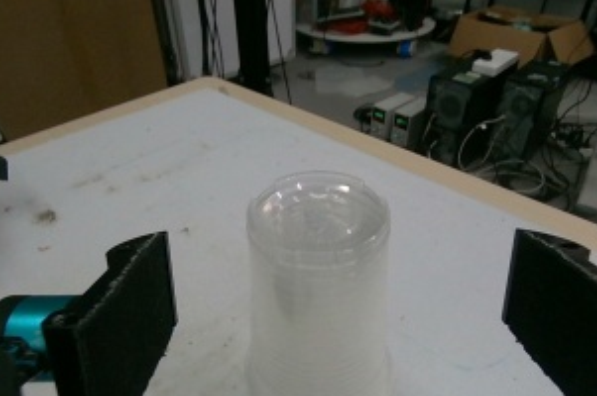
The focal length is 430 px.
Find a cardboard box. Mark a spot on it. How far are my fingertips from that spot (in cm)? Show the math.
Where the fingertips would meet: at (327, 260), depth ≈ 11.2 cm
Cardboard box: at (542, 36), depth ≈ 204.6 cm
Ahead = object depth - fingertip depth = 204.6 - 11.2 = 193.4 cm
Right of the fingertips ≈ 118.4 cm
Down from the fingertips ≈ -95.8 cm
Distance = sqrt(ahead^2 + right^2 + down^2) = sqrt(193.4^2 + 118.4^2 + (-95.8)^2) = 246.2 cm
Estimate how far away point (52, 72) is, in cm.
166.7
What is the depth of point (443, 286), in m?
0.367
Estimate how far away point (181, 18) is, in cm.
189.6
